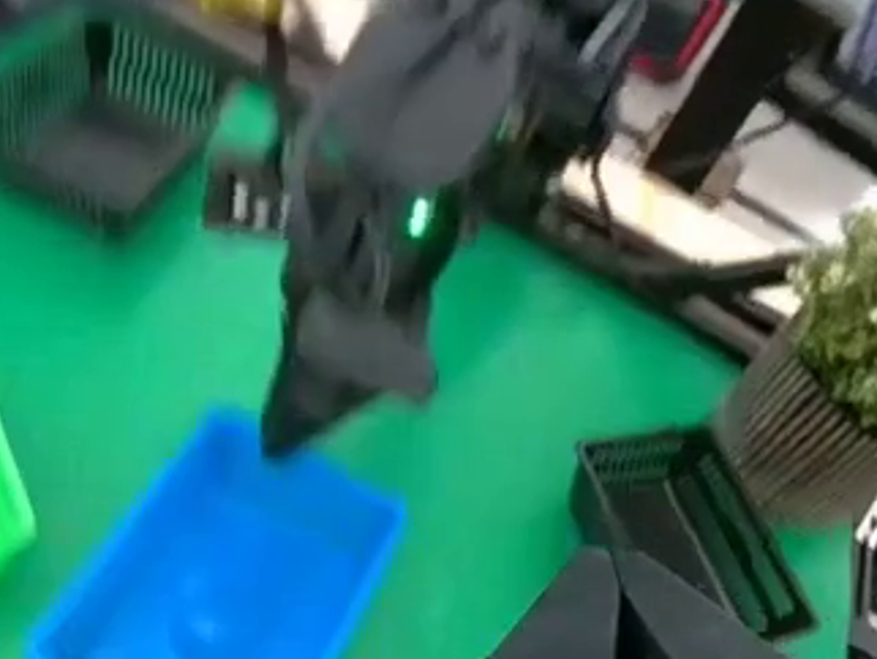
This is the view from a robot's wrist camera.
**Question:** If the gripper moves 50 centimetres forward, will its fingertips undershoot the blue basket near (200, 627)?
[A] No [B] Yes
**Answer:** [A]

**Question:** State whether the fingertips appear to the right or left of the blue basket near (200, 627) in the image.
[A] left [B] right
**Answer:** [B]

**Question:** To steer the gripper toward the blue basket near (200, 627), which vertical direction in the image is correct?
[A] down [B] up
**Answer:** [A]

